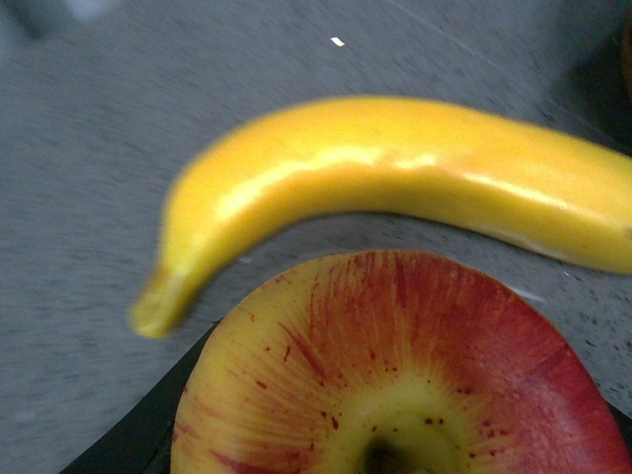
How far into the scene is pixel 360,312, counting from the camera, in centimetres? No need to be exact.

6 centimetres.

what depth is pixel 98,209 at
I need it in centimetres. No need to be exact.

17 centimetres.

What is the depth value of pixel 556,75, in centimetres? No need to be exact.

Somewhere near 18 centimetres.

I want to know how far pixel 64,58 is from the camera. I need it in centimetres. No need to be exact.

It's roughly 22 centimetres from the lens.

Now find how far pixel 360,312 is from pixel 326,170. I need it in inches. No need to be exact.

About 3 inches, straight-line.

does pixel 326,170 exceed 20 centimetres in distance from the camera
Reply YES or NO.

NO

